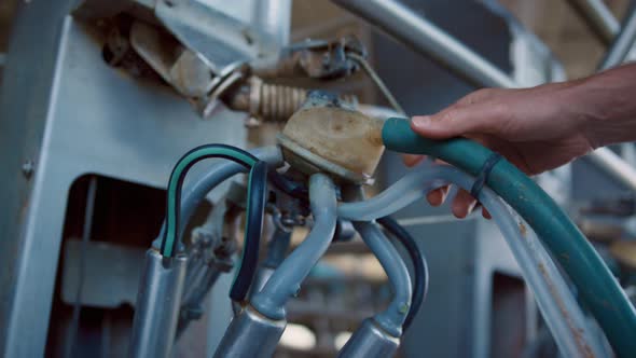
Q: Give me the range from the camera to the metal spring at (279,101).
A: roughly 41.8 inches
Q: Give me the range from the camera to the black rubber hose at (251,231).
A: roughly 28.8 inches
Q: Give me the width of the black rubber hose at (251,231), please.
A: roughly 0.5 inches
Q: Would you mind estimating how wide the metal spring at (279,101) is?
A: roughly 1.8 inches
